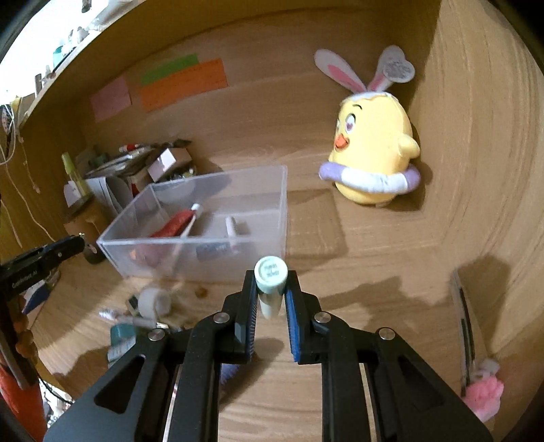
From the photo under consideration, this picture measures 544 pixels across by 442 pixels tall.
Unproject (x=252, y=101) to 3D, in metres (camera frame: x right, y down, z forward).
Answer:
(-0.031, -0.239, 0.352)

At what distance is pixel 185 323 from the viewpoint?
7.99 inches

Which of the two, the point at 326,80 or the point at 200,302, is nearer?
the point at 200,302

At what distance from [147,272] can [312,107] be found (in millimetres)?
395

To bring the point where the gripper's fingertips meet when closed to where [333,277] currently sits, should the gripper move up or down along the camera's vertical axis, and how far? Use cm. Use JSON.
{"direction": "down", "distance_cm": 2.2}

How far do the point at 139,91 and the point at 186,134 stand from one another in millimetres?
168

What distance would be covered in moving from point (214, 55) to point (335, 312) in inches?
17.95

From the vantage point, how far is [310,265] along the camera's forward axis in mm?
244

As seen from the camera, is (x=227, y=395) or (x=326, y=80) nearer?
(x=227, y=395)

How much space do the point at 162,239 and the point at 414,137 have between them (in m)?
0.390

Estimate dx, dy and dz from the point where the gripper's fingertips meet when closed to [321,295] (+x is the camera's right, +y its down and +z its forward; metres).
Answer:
(0.055, 0.037, 0.079)

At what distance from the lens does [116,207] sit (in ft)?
1.094

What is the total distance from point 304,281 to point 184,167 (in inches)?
13.55

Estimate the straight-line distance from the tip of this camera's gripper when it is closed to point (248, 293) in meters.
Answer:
0.038

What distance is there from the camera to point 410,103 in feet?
0.794

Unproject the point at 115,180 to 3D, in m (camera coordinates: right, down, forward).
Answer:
(-0.300, -0.090, 0.326)

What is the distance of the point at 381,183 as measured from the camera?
0.748ft

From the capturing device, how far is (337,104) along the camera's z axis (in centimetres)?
33.3

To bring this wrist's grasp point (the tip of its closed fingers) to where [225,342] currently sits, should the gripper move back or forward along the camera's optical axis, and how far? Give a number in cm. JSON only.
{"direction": "back", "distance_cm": 6.4}

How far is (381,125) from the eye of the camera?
0.223 meters

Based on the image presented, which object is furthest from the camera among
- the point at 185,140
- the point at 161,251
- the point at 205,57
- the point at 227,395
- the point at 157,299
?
the point at 185,140

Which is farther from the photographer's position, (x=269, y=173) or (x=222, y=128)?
(x=222, y=128)

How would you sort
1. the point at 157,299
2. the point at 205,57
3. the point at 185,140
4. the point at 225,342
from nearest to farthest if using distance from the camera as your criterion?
the point at 225,342 → the point at 157,299 → the point at 205,57 → the point at 185,140

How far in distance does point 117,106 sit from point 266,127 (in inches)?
15.05

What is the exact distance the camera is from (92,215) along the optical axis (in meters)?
0.274

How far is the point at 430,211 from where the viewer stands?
249 mm

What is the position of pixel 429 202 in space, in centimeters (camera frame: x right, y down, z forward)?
(24.4, -3.5, 24.8)
